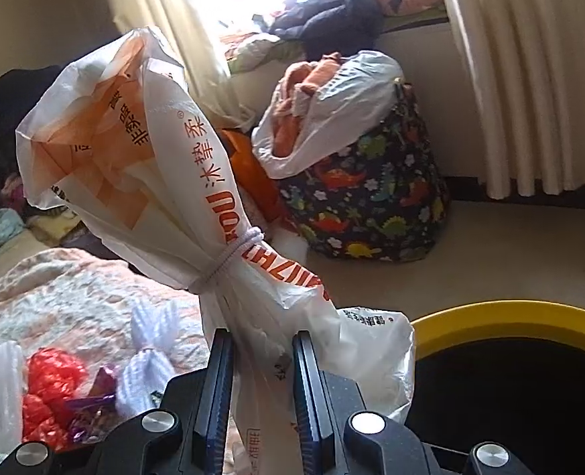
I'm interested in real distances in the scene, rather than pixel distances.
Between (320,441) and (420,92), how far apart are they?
1361mm

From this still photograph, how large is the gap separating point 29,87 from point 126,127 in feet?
6.311

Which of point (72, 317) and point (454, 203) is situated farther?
point (454, 203)

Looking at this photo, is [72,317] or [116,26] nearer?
[72,317]

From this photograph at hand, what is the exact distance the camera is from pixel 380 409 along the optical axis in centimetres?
11.9

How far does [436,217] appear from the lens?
1.257 meters

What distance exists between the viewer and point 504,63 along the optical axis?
36.79 inches

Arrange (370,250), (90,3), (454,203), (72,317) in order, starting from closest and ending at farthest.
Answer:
(72,317) → (370,250) → (454,203) → (90,3)

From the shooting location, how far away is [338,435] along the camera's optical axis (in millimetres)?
76

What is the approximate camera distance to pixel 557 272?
97.0 centimetres

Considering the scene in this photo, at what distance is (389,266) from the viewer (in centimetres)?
126.8

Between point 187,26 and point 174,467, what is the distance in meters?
1.817

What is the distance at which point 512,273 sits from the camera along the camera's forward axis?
3.420ft

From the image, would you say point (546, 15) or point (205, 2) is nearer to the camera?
point (546, 15)

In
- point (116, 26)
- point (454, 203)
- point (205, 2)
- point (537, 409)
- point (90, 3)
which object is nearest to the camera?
point (537, 409)

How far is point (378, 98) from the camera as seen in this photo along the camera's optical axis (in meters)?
1.045

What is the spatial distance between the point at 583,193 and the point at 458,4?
705mm

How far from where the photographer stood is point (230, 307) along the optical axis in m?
0.122

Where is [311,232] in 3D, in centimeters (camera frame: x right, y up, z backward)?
(6.4, 1.6, -135.9)

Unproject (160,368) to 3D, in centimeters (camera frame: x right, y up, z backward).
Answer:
(-11.9, -12.0, -34.8)

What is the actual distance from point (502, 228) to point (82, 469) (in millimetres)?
1354

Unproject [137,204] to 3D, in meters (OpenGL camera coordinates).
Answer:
(-0.046, 0.010, -0.116)

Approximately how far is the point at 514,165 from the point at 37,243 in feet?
5.036
